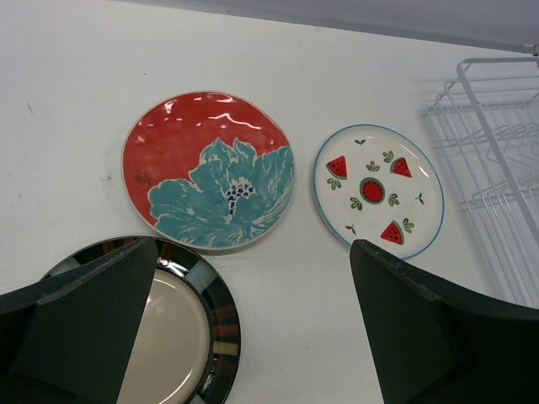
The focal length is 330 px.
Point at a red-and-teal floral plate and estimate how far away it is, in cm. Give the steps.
Location: (209, 168)
Endpoints: (123, 170), (293, 170)
Size in pixels = 293 − 123 = 170 px
True size ≈ 21.0 cm
Distance from the camera = focal length × true size ÷ size in pixels = 330 × 21.0 ÷ 170 = 40.8 cm
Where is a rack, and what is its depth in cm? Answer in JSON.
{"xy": [497, 151], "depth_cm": 42.1}
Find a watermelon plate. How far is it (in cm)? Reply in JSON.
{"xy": [377, 189], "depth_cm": 47.6}
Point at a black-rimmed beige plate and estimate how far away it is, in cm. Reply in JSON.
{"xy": [181, 328], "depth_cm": 36.1}
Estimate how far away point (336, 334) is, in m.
0.40
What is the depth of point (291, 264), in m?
0.42
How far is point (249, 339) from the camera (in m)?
0.38
